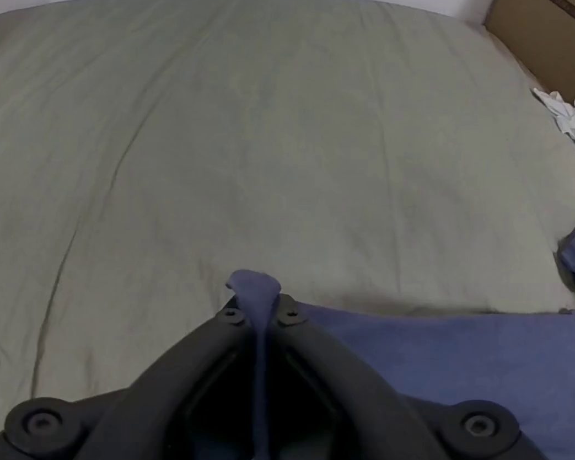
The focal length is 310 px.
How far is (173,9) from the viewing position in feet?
1.50

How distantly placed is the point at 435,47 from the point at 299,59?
0.33 m

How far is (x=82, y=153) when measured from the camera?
10.63 inches

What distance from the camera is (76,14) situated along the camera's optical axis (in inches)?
16.78

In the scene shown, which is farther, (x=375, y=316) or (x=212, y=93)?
(x=212, y=93)

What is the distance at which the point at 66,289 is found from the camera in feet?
0.68

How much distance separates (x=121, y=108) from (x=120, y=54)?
138 mm

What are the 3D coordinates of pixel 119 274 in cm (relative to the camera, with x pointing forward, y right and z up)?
(22.3, -12.9, -4.0)

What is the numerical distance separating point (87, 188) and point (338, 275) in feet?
0.78

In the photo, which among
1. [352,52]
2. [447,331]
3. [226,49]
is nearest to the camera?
[447,331]

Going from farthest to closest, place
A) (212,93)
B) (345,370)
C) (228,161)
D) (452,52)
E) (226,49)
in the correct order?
(452,52) > (226,49) > (212,93) > (228,161) > (345,370)

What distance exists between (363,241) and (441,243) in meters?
0.08

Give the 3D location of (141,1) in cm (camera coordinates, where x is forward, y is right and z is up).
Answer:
(46.9, -29.8, 45.3)

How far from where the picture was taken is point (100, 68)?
0.34 m

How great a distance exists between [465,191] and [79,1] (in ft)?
2.71

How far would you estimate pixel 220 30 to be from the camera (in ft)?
1.40

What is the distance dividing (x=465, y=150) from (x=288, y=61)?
10.81 inches

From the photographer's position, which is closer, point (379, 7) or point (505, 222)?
point (505, 222)

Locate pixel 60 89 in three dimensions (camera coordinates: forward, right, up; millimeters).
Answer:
(311, -304, 173)

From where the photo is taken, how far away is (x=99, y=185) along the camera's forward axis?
0.841 feet

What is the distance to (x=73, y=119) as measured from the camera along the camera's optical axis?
0.950 feet

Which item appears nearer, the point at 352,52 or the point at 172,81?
the point at 172,81

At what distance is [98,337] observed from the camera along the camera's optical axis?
0.647 feet
